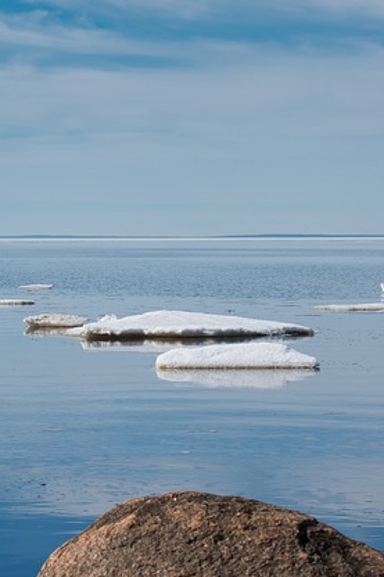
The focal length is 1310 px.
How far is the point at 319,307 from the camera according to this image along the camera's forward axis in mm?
34411

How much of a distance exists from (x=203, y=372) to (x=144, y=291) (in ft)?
101

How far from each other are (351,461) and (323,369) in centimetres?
797

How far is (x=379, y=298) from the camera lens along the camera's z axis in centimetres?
4259

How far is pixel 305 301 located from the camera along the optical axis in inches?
1595

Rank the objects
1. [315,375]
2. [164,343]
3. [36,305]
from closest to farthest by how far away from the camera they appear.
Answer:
[315,375]
[164,343]
[36,305]

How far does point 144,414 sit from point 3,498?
4730 millimetres

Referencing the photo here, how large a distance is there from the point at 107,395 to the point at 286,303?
23.9 meters

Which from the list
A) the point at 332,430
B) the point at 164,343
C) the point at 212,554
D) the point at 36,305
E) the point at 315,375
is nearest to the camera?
the point at 212,554

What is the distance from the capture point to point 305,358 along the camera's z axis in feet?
62.3

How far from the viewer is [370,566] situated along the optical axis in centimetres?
665

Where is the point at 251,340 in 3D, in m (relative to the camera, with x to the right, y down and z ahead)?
(1.10, 0.96, 24.15)

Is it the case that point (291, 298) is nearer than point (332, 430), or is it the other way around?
point (332, 430)

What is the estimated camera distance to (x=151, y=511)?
22.7 feet

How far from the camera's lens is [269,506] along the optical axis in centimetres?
699

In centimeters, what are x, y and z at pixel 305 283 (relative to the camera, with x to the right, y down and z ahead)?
(503, -21, 5779)

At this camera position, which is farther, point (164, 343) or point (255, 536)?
point (164, 343)

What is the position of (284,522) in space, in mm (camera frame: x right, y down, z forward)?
(484, 1219, 6776)

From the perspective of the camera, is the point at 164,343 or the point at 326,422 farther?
the point at 164,343

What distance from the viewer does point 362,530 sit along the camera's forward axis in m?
8.56

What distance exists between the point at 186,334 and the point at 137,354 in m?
2.17

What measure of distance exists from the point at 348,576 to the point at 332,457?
4.87 m

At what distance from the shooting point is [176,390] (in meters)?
16.8
